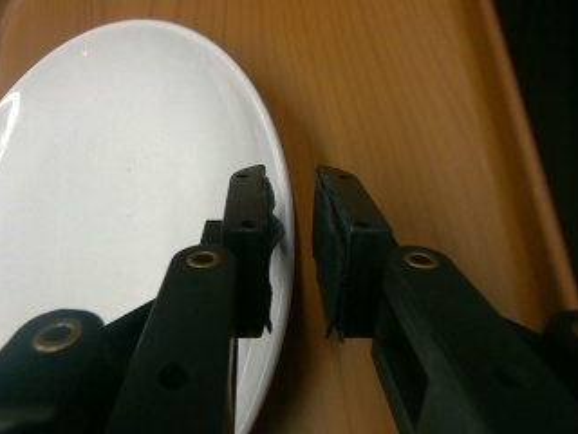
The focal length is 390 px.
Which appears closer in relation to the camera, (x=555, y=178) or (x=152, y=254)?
(x=555, y=178)

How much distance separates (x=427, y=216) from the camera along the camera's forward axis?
0.113 meters

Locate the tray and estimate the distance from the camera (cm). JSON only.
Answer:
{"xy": [425, 109], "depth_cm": 12.0}

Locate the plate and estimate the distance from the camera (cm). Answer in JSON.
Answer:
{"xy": [87, 201], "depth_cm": 16.8}

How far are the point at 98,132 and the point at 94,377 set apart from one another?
0.142 m

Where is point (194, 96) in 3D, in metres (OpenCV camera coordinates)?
(-0.035, -0.045, 0.144)

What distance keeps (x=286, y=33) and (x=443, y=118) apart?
0.069 metres

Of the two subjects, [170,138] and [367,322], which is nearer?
[367,322]

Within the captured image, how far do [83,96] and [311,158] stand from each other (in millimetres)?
115

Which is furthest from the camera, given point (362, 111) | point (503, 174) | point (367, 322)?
point (362, 111)

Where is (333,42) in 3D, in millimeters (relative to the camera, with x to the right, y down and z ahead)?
(15, -61, 138)

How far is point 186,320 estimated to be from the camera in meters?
0.060

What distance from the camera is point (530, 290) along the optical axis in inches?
3.90

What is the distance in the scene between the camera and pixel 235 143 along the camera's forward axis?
130 mm

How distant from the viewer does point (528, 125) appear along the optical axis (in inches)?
4.18

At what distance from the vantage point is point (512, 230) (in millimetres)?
104

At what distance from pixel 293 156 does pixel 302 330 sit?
57 mm

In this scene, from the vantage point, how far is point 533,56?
111 mm

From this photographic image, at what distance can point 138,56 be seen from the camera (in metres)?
0.158
